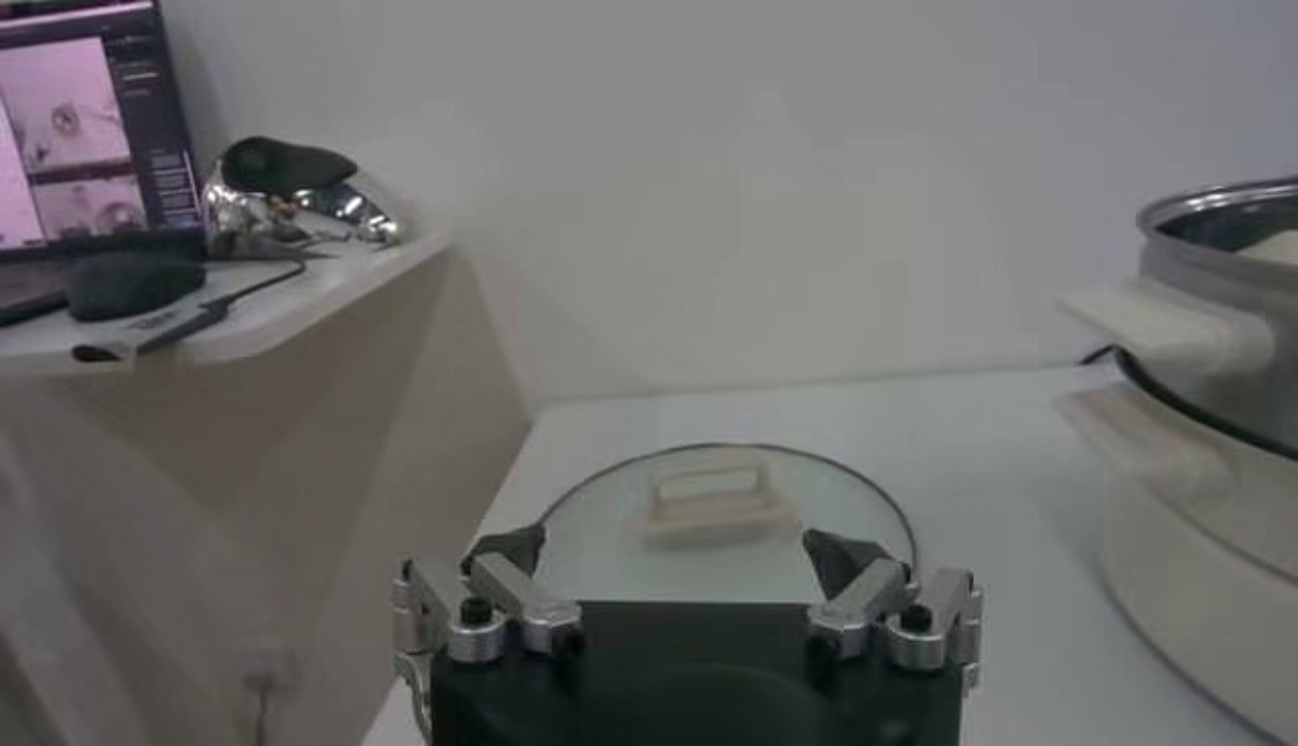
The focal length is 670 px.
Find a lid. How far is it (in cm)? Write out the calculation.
Position in the image: (682, 524)
Endpoints: (545, 520), (910, 526)
Span in the image = √((910 − 545)² + (526 − 520)²) = 365 px
True span ≈ 27.8 cm
Depth = focal length × true span / span in the image = 670 × 27.8 / 365 = 51.0 cm
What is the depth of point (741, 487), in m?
0.498
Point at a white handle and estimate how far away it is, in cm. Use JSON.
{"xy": [1146, 449], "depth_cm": 30.4}
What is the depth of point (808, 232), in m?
0.668
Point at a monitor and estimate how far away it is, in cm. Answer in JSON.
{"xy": [96, 155], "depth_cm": 67.0}
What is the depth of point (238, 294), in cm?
47.2
